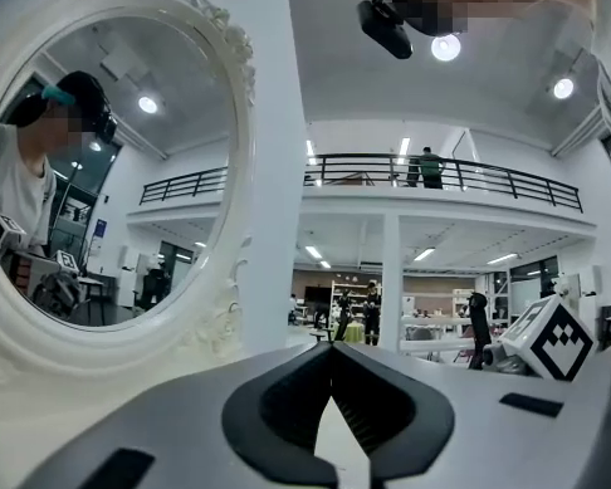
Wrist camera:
(1) Tell me the distance from the viewpoint to point (253, 291). Report lengths in cm.
Solution: 55.0
(2) Tell me the distance from the viewpoint to point (260, 307). Report lengths in cm.
Solution: 60.7
(3) Tell me the distance from the viewpoint to point (284, 370). Report lengths in cm.
Solution: 7.2
(4) Tell me the distance from the viewpoint to point (225, 342). Report lengths in cm.
Solution: 40.3
